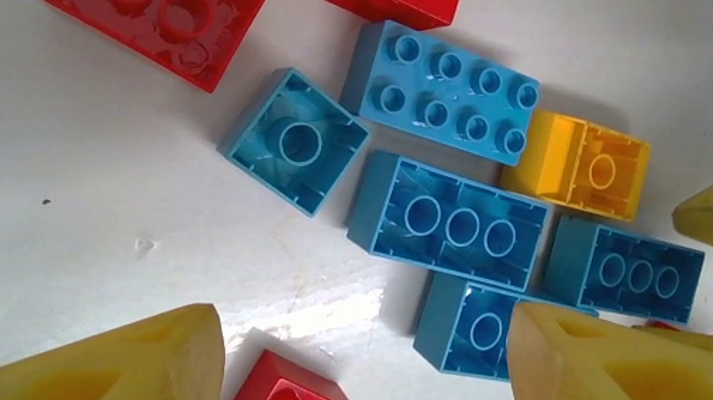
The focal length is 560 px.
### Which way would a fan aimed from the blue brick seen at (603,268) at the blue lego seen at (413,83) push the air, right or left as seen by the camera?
left

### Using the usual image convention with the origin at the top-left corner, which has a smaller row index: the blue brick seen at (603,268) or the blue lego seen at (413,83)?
the blue lego

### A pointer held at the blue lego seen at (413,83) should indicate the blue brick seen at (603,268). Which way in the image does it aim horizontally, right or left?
right

